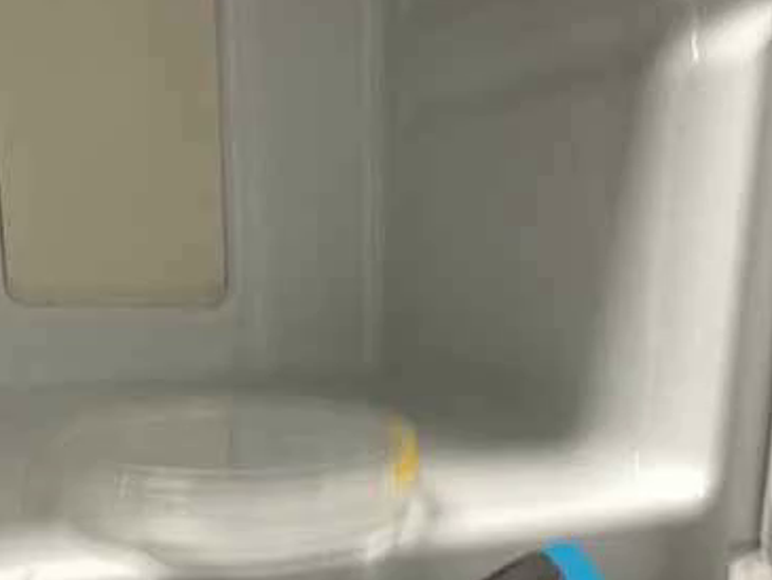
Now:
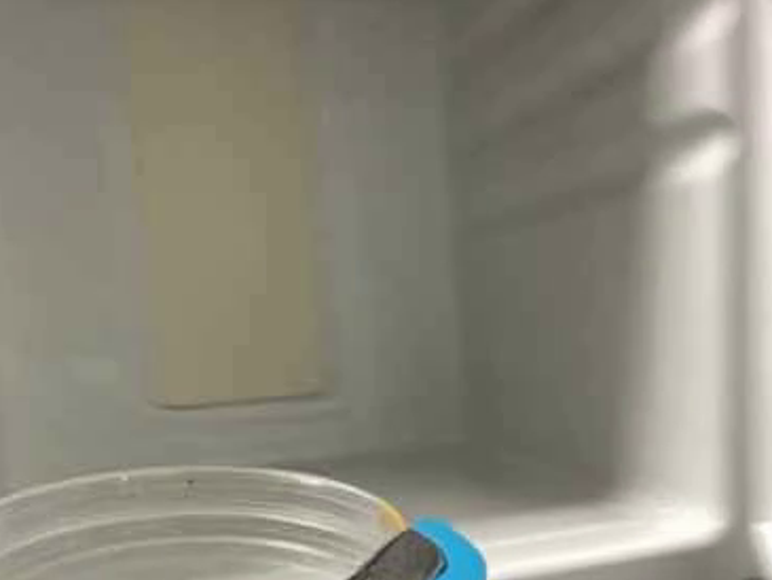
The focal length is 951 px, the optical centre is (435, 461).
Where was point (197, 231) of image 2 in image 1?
[64, 83]
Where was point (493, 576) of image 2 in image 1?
[455, 536]
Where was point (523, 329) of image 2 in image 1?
[459, 238]
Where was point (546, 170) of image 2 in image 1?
[506, 47]
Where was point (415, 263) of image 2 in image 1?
[330, 152]
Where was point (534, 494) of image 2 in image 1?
[473, 432]
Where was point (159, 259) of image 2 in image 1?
[14, 113]
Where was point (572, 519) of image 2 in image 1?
[530, 466]
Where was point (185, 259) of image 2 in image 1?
[47, 116]
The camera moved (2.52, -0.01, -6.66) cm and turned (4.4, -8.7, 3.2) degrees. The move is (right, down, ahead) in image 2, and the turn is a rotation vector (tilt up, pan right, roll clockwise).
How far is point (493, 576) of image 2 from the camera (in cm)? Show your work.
Match in image 1: (455, 536)
Lens distortion: small
Without the rotation = (455, 536) rotated by (-4.4, 8.7, -3.2) degrees = (608, 607)
Parallax in x = 608 − 493 = 115 px
Pixels from centre = 608 − 435 = 173 px
Depth = (focal length × move right − pixels from centre × move ahead) / parallax = (951 × 2.52 − 173 × (-6.66)) / 115 = (2396.52 − (-1152.18)) / 115 = 3548.7 / 115 = 30.9 cm
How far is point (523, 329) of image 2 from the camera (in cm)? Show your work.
Match in image 1: (459, 238)
Lens distortion: small
Without the rotation = (459, 238) rotated by (-4.4, 8.7, -3.2) degrees = (593, 306)
Parallax in x = 593 − 523 = 70 px
Pixels from centre = 593 − 435 = 158 px
Depth = (focal length × move right − pixels from centre × move ahead) / parallax = (951 × 2.52 − 158 × (-6.66)) / 70 = (2396.52 − (-1052.28)) / 70 = 3448.8 / 70 = 49.3 cm
